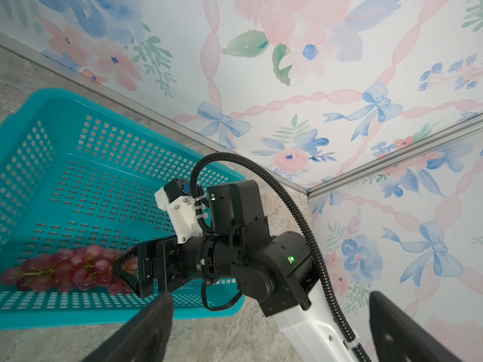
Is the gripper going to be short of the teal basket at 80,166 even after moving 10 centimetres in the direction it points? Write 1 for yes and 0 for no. 1
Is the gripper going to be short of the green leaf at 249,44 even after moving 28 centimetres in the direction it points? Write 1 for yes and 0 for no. 1
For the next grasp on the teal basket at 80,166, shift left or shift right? left
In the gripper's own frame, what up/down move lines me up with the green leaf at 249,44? Shift 137 millimetres up.
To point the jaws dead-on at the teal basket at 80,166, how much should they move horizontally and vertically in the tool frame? It's 323 millimetres left and 40 millimetres down.
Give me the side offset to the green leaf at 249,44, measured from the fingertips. Around 43 millimetres left.
